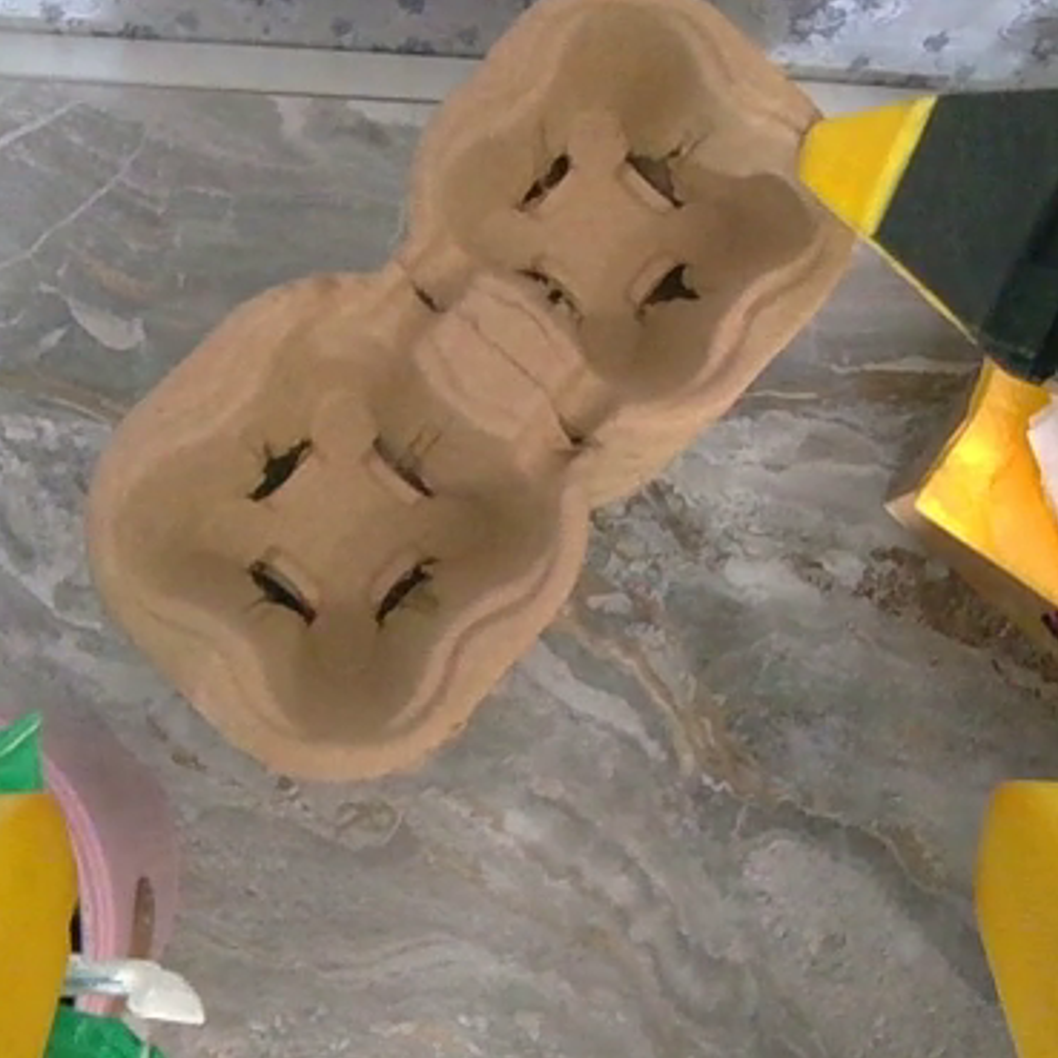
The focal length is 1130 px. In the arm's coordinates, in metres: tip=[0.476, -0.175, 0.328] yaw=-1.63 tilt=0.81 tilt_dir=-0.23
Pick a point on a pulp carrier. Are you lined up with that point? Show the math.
Pulp carrier: pixel (434, 454)
Spot straight below the gripper: (355, 837)
Offset right in the image ~ 0.011 m
Offset up in the image ~ 0.097 m
Image right, in the arm's axes = (cos(yaw), sin(yaw)) = (cos(-1.63), sin(-1.63)) = (-0.059, -0.998)
Image up, in the arm's axes = (-sin(yaw), cos(yaw)) = (0.998, -0.059)
Move = offset right * image right + offset up * image up = 0.011 * (-0.059, -0.998) + 0.097 * (0.998, -0.059) = (0.096, -0.017) m
New position = tip + move = (0.476, -0.175) + (0.096, -0.017) = (0.572, -0.192) m
Distance to move = sqrt(0.096**2 + (-0.017)**2) = 0.097 m
Lined up (within 0.02 m)? 0.097 >= 0.02, so no
